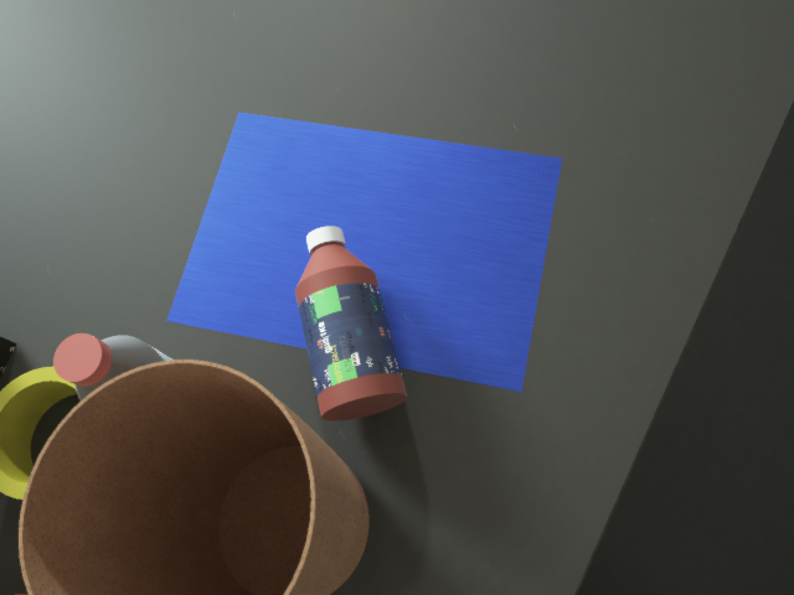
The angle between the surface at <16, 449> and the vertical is 0 deg.
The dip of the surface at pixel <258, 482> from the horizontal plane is 0 deg.
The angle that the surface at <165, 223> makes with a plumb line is 90 deg.
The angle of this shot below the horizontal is 70 deg.
